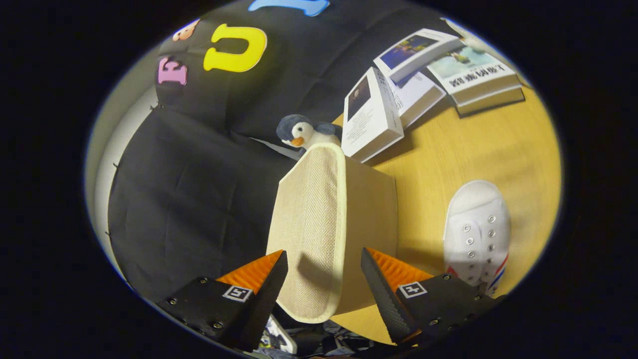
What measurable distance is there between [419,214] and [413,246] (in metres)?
0.06

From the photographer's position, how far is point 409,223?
0.23 metres

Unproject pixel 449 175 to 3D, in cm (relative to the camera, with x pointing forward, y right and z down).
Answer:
(18.9, 18.5, -1.7)

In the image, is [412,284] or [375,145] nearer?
[412,284]

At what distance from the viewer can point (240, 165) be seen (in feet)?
3.07

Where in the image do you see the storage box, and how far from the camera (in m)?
[371, 209], 0.211 m

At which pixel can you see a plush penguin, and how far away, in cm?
[301, 133], 40.1 cm

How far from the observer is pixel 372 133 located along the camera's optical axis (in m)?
0.26

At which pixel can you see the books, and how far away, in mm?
(424,85), 179 mm

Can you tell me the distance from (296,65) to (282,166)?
29.74 inches

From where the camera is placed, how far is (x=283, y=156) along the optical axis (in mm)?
1100

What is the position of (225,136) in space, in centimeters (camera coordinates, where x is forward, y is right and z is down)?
(91.5, -66.5, -38.0)

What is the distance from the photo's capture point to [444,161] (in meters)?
0.20

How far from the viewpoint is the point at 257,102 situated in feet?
2.21

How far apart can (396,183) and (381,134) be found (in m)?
0.11

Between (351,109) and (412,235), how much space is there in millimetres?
369

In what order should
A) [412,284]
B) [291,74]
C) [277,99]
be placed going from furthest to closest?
[277,99]
[291,74]
[412,284]

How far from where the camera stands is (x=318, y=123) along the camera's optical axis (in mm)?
428

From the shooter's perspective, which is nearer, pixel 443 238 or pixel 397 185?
pixel 443 238

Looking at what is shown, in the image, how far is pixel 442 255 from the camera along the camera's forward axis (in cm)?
16.1
